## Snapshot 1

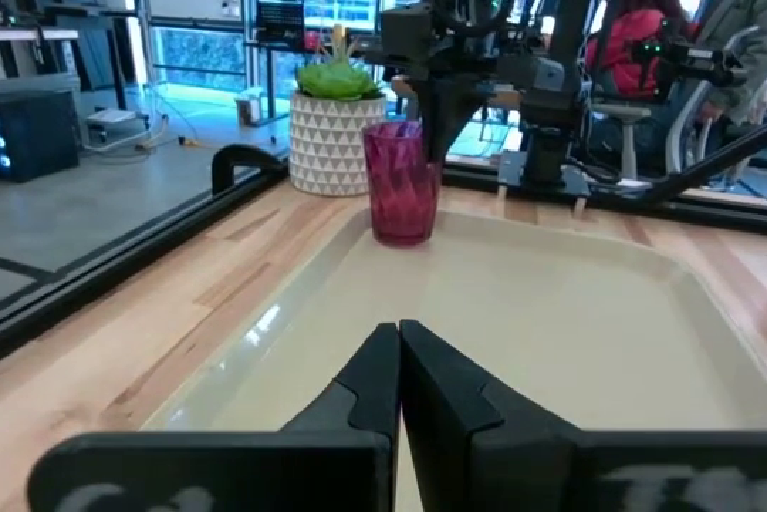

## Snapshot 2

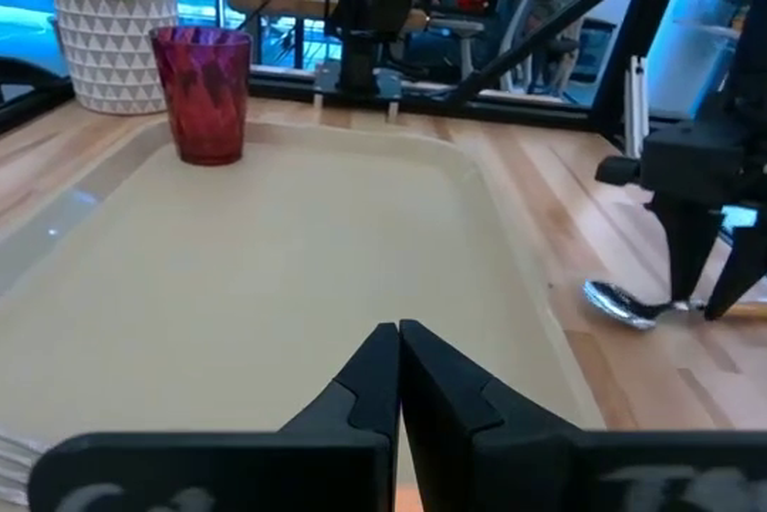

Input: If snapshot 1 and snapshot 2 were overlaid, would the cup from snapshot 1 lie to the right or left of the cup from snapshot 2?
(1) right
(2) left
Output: 1
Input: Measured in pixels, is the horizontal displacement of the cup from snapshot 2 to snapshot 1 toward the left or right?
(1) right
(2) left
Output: 1
